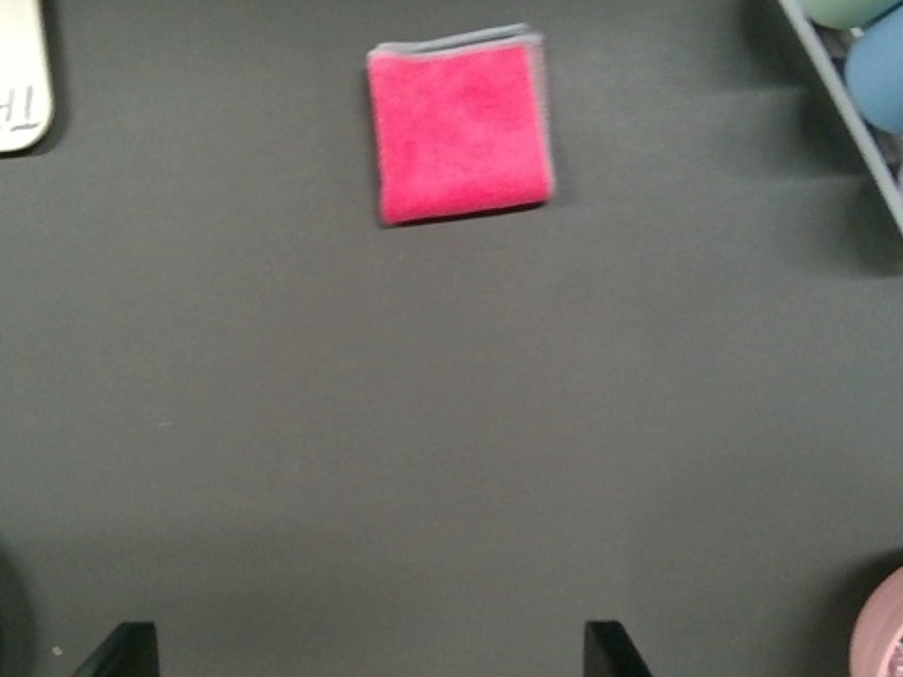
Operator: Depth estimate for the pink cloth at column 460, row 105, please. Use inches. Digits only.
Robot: 19.8
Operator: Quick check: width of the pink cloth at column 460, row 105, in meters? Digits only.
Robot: 0.119
